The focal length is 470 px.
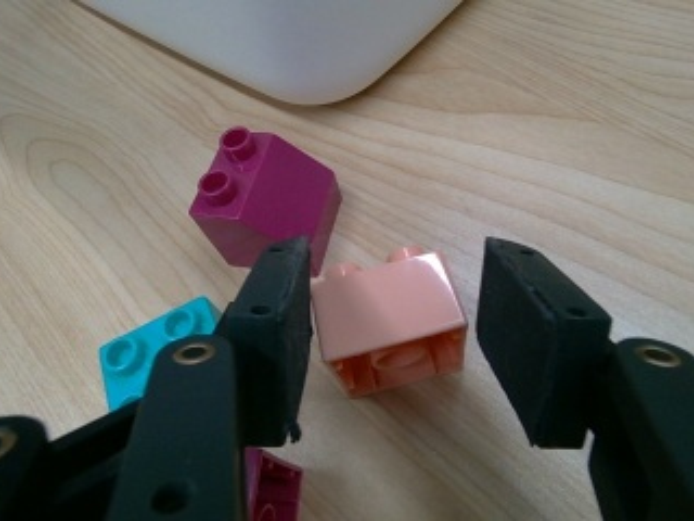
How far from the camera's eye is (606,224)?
136 millimetres

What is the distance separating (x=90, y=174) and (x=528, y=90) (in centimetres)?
17.1

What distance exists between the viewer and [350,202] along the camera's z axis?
0.16 m

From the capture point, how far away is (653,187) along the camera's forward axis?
0.457 ft

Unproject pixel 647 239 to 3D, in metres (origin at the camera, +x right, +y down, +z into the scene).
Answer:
(0.086, -0.006, 0.132)

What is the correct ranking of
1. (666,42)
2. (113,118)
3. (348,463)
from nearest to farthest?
(348,463)
(666,42)
(113,118)

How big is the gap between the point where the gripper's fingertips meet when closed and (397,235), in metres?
0.04

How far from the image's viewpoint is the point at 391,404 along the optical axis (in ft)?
0.40

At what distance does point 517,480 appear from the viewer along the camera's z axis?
10.8cm

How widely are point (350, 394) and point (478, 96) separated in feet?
0.38

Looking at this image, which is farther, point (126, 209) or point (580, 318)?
point (126, 209)

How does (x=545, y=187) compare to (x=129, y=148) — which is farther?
(x=129, y=148)

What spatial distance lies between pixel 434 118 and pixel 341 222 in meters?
0.05

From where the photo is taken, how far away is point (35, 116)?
0.21 m

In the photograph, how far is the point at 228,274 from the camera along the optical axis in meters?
0.15

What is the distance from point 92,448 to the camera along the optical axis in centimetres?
6.4

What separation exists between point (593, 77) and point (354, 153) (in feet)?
0.29

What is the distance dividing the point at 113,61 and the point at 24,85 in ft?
0.15

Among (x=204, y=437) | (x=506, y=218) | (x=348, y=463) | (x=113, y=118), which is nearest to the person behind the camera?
(x=204, y=437)

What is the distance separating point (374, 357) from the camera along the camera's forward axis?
94 mm

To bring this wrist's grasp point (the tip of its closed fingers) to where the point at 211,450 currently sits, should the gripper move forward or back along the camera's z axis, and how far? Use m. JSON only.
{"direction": "back", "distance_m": 0.061}

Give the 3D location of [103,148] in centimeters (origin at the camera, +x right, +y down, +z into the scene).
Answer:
(-10.0, -4.6, 19.5)

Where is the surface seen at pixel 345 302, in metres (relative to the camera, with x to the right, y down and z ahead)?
(0.000, 0.009, 0.097)

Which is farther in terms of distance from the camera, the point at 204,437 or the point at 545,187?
the point at 545,187

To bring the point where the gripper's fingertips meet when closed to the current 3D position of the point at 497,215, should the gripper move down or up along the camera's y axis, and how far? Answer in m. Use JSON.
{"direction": "up", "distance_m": 0.020}

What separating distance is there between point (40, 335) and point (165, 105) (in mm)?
105

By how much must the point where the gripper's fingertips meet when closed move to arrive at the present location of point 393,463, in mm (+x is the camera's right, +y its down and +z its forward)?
(0, 43, 3)
